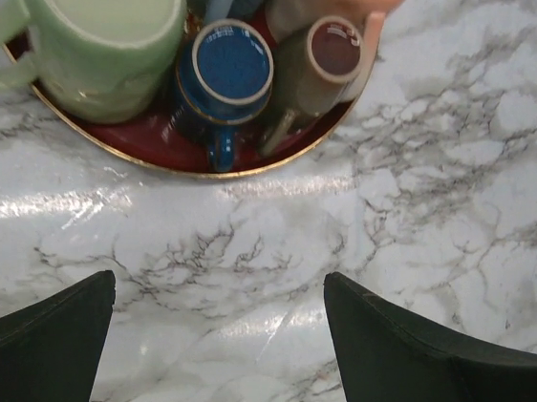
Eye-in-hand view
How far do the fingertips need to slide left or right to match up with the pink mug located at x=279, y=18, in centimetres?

4.2 cm to the right

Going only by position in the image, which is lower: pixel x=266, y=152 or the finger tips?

The finger tips

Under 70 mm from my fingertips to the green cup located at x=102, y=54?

No

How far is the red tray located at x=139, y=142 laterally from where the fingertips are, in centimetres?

6.5 cm to the left

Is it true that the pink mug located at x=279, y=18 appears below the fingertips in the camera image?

No

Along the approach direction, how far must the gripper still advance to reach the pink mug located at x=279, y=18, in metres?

0.235 m

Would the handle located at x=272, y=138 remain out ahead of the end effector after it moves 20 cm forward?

No

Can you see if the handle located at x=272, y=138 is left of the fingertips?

No

